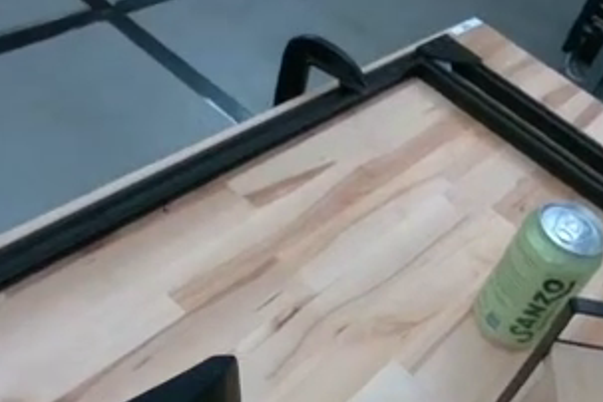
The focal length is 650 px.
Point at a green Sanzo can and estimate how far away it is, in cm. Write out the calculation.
Location: (542, 277)
Endpoints: (484, 337), (590, 208)
Apparent span = √((590 − 484)² + (337 − 208)²) = 167 px
True span ≈ 13.7 cm
Depth = focal length × true span ÷ apparent span = 650 × 13.7 ÷ 167 = 53.3 cm
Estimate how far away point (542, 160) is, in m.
0.73
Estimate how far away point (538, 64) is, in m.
0.87
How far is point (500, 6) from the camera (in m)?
2.88
